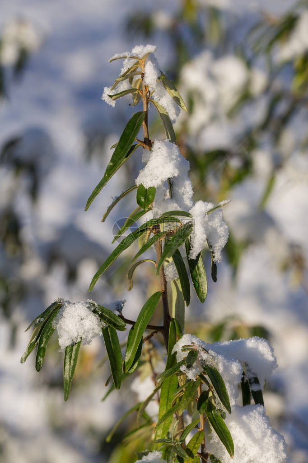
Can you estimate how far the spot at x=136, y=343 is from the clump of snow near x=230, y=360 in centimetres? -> 6.3 cm.
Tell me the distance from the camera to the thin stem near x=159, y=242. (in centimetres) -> 34.3 cm.
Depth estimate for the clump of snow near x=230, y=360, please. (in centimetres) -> 33.7 cm.
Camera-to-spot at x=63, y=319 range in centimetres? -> 32.2 cm.
